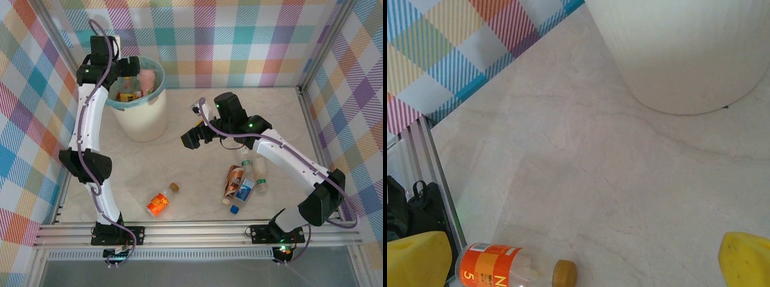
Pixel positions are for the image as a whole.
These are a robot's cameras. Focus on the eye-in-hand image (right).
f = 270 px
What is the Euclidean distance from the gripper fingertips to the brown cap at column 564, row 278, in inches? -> 10.3 inches.
